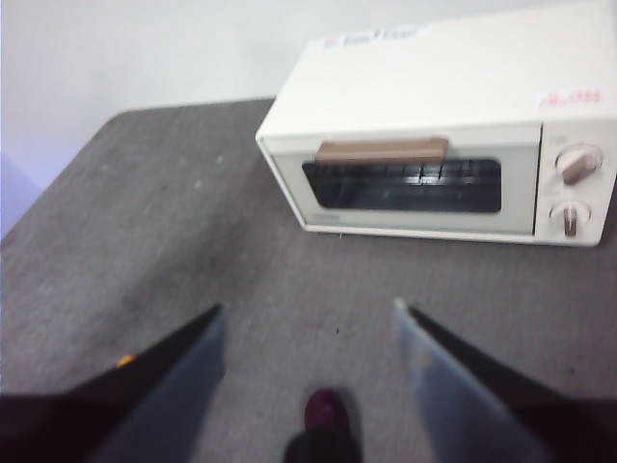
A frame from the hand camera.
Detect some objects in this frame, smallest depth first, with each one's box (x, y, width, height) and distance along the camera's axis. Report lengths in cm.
1. white toaster oven: [256, 1, 361, 245], 39.2 cm
2. dark red object: [305, 389, 45, 47], 44.3 cm

